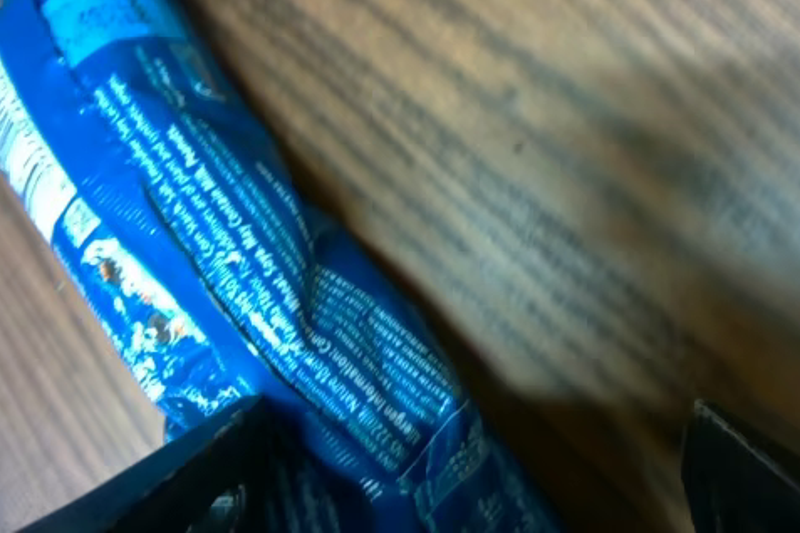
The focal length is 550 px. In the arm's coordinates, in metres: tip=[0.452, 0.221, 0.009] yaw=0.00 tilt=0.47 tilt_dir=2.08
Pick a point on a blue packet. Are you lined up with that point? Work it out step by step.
Blue packet: pixel (247, 305)
Going straight down, the gripper lands at: (474, 427)
Offset right in the picture ≈ -0.036 m
Offset up in the picture ≈ 0.021 m
Picture right, in the arm's axes = (cos(yaw), sin(yaw)) = (cos(0.00), sin(0.00)) = (1.000, 0.000)
Picture up, in the arm's axes = (-sin(yaw), cos(yaw)) = (0.000, 1.000)
Move = offset right · picture right + offset up · picture up = -0.036 · (1.000, 0.000) + 0.021 · (0.000, 1.000) = (-0.036, 0.021) m
Target = tip + move = (0.452, 0.221) + (-0.036, 0.021) = (0.416, 0.242) m
Distance to move = √((-0.036)² + 0.021²) = 0.042 m
Lined up (within 0.02 m)? 0.042 ≥ 0.02, so no
